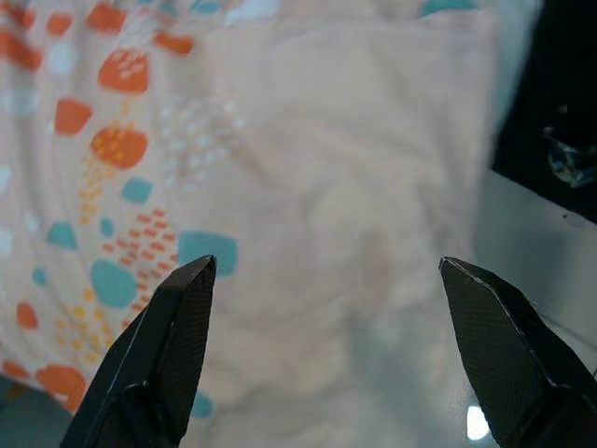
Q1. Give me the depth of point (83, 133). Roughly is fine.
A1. I'd say 11 inches.

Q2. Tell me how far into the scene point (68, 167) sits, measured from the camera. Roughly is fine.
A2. Roughly 11 inches from the viewpoint.

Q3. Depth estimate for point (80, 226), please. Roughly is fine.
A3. I'd say 11 inches.

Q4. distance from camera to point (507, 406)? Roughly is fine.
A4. About 3 inches.

